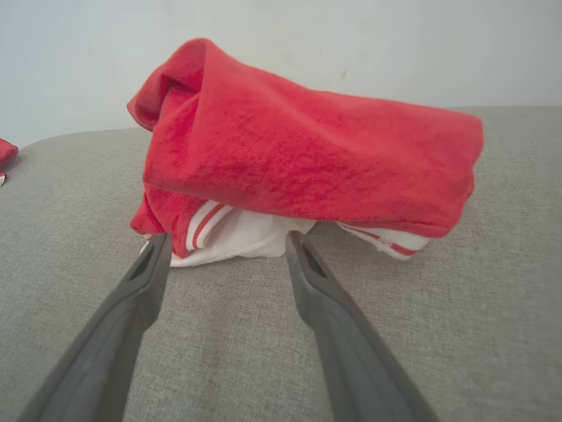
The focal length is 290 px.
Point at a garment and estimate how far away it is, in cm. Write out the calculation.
Position in the image: (309, 152)
Opposite edges: (147, 154), (482, 145)
Apparent size = √((482 - 147)² + (154 - 145)²) = 335 px
Actual size ≈ 12.9 cm
Distance = focal length · actual size / apparent size = 290 · 12.9 / 335 = 11.2 cm
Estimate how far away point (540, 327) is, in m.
0.110
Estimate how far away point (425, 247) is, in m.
0.148
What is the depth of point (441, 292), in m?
0.129
